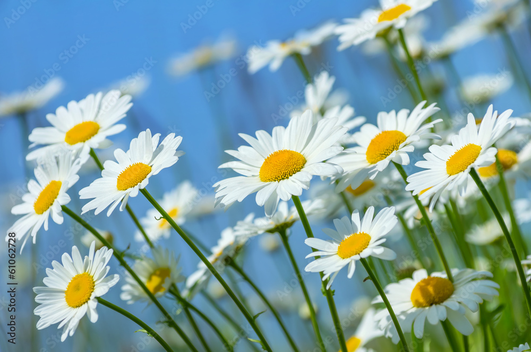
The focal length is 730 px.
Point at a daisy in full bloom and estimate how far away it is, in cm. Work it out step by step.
Location: (282, 162)
Edges: (216, 198), (344, 127)
Apparent span = sqrt((344 - 216)^2 + (198 - 127)^2) = 146 px
Actual span: about 5.1 cm
Distance = focal length * actual span / apparent span = 730 * 5.1 / 146 = 25.5 cm
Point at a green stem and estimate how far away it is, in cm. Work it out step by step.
Location: (428, 225)
Edges: (394, 161), (452, 282)
Apparent span = sqrt((452 - 394)^2 + (282 - 161)^2) = 134 px
Actual span: about 4.7 cm
Distance = focal length * actual span / apparent span = 730 * 4.7 / 134 = 25.6 cm
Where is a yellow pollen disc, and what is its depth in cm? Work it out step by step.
Location: (281, 165)
Edges: (259, 174), (303, 157)
Apparent span = sqrt((303 - 259)^2 + (174 - 157)^2) = 47 px
Actual span: about 1.6 cm
Distance = focal length * actual span / apparent span = 730 * 1.6 / 47 = 24.9 cm
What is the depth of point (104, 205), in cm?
25.1
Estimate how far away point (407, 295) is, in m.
0.27
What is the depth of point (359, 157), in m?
0.28
